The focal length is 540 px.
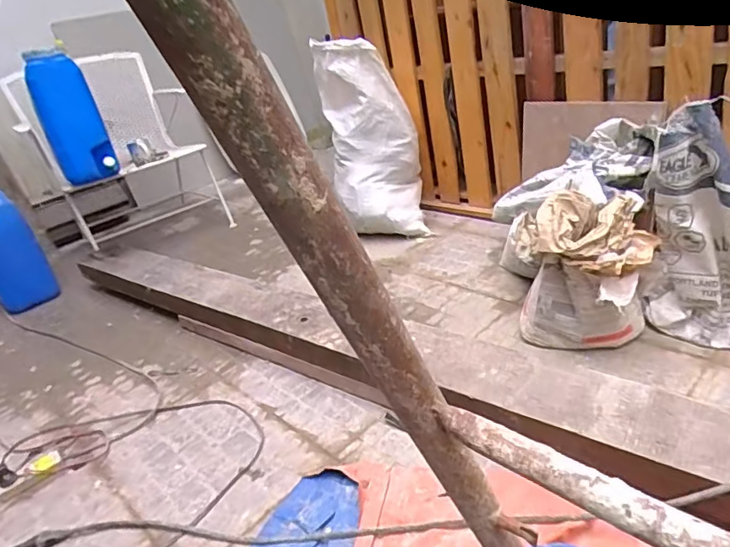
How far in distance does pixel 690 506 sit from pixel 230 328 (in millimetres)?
1080

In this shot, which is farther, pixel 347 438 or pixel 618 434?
pixel 347 438

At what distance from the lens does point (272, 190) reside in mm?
290

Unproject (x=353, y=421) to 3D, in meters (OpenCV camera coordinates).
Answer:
(-0.021, 0.294, 1.069)

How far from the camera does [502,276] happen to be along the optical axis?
4.637 feet

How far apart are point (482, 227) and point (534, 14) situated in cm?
63.3

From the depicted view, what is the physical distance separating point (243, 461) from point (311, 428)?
0.139m

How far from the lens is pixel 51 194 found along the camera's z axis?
2.270 meters

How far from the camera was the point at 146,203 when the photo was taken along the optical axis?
2.503 metres

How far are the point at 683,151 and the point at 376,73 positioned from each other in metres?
0.933

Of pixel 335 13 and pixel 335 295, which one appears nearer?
pixel 335 295

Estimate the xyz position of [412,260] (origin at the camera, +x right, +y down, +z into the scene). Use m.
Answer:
(0.146, -0.040, 1.616)

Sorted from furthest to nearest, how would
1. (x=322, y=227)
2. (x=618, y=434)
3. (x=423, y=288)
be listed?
(x=423, y=288) > (x=618, y=434) > (x=322, y=227)

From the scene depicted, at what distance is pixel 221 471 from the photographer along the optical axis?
1034 millimetres

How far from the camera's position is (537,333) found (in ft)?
3.658

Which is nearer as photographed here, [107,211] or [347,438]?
[347,438]

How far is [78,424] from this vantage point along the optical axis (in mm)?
1234

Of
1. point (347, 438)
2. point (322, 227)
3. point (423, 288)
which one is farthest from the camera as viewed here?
point (423, 288)

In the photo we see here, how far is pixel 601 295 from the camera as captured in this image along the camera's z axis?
937mm

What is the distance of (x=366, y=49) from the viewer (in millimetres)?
1564

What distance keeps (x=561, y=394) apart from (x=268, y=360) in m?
0.716

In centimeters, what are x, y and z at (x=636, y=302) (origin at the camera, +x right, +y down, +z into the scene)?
(56.9, 6.1, 108.2)

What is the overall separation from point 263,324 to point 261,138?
3.321ft
